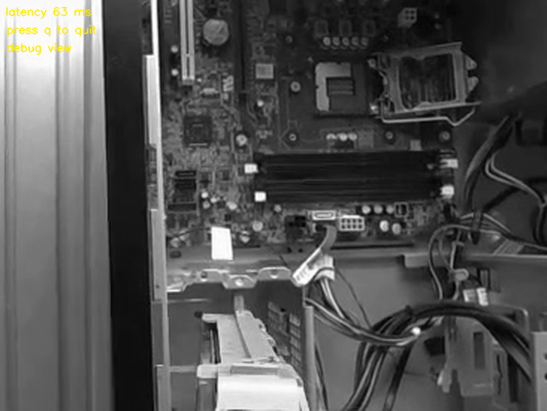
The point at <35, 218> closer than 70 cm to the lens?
yes
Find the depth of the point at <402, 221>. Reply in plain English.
The point at <402, 221> has a depth from the camera of 46.8 cm.
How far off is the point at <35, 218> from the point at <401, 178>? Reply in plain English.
From the point at <401, 178> to the point at <35, 218> it is 28.2 cm.
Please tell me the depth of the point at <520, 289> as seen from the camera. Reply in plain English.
From the viewpoint of this photo, the point at <520, 289> is 39.8 cm away.
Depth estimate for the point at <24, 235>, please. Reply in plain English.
From the look of it, the point at <24, 235> is 43.6 cm from the camera.
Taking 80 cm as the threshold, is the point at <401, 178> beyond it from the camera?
no
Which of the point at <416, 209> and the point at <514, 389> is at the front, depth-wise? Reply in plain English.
In the comparison between the point at <416, 209> and the point at <514, 389>, the closer to the camera is the point at <514, 389>.
